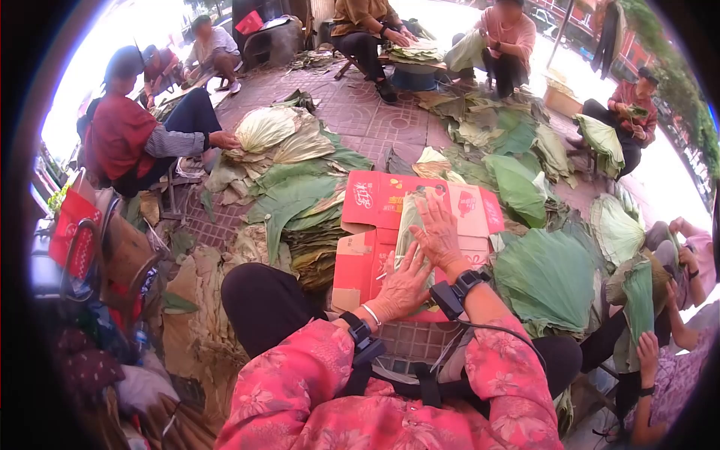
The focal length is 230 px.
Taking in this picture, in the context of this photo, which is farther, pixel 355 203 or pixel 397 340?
pixel 397 340

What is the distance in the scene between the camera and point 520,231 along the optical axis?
2.347 ft

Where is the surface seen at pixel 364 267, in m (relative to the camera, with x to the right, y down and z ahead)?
(-0.038, 0.081, 0.520)

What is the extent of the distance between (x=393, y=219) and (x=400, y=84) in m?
1.306

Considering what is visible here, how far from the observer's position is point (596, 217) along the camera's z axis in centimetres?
85.4

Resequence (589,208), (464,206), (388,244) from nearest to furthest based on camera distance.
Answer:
(388,244)
(464,206)
(589,208)

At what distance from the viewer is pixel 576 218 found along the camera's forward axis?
2.714ft

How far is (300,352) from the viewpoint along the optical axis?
11.28 inches

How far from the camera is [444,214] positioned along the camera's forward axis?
0.472 m

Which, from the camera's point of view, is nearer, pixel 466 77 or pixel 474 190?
pixel 474 190

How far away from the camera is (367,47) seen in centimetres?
90.5

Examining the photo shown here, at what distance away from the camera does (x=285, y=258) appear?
2.116ft

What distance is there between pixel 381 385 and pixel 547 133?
4.868 ft

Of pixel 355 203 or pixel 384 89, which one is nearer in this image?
pixel 355 203

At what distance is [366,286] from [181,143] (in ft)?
2.922

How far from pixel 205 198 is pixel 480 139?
1402 mm

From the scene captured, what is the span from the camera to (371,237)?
0.548m

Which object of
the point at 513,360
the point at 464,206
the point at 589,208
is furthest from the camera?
the point at 589,208

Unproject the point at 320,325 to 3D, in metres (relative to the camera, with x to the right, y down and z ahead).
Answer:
(-0.097, 0.151, 0.341)

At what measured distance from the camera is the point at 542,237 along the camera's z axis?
0.577 metres

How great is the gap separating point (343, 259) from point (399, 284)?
0.162 meters

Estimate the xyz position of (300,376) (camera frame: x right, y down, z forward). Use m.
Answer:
(-0.112, 0.201, 0.261)

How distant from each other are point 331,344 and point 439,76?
168.8 cm
